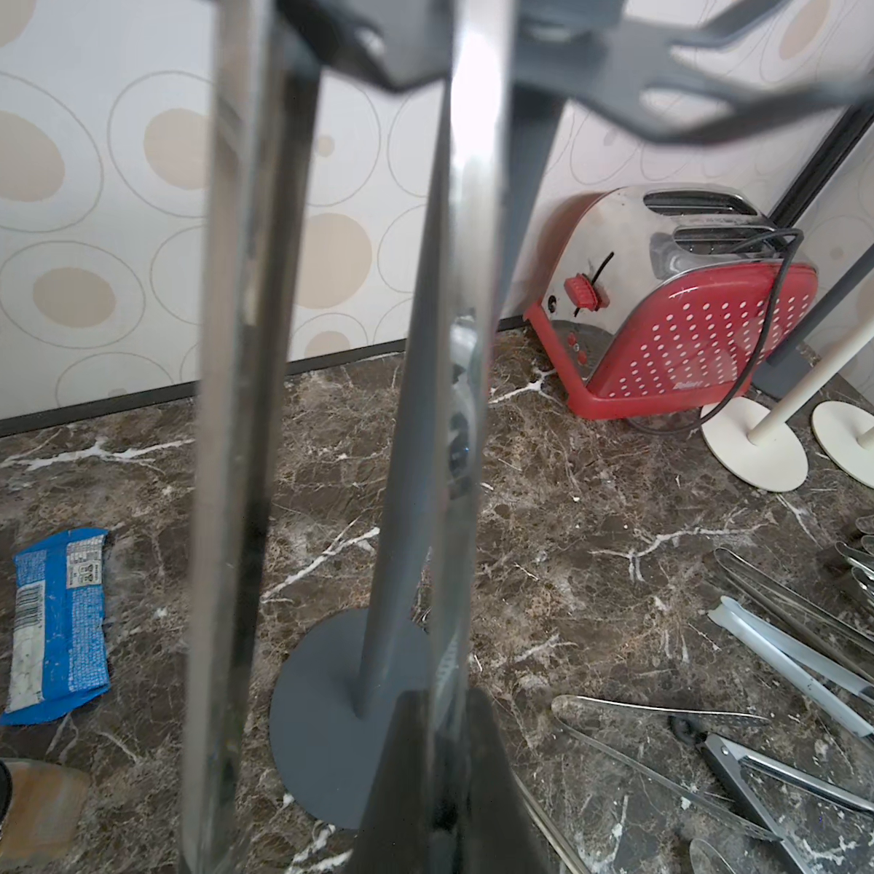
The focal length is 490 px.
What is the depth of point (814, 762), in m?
0.41
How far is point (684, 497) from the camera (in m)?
0.55
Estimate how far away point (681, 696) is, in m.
0.42
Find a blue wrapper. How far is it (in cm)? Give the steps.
Location: (56, 647)
Endpoints: (54, 535), (54, 719)
Size in the image = 719 - 535 = 184 px
True size: about 12.9 cm
Distance = focal length * true size / size in the image = 490 * 12.9 / 184 = 34.4 cm
